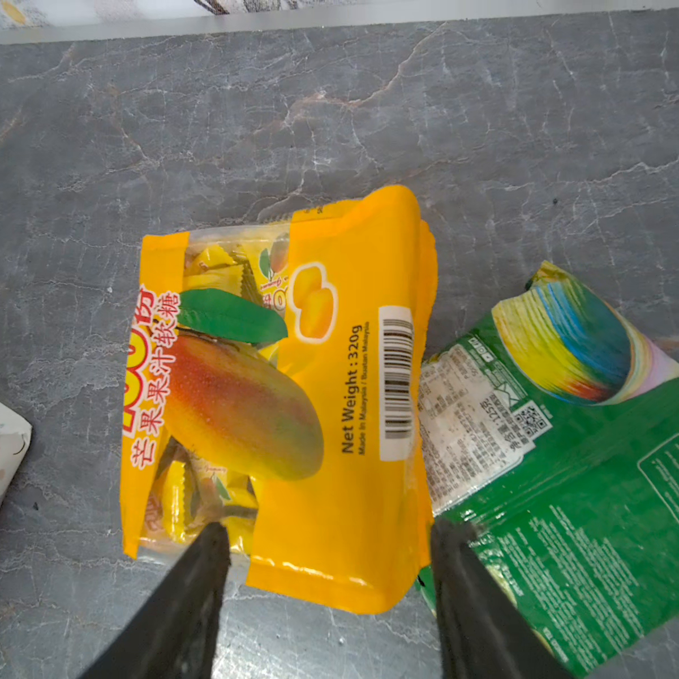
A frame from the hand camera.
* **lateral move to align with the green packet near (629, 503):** Right: 0.115 m.
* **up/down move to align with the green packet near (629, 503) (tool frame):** Down: 0.032 m.
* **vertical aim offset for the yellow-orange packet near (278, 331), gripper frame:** Up: 0.014 m.
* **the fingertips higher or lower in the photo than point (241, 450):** Lower.
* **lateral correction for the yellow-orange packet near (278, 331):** Left.
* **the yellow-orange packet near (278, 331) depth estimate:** 0.159 m.
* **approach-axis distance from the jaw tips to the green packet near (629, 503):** 0.037 m.
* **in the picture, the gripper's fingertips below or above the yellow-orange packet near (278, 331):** Below.
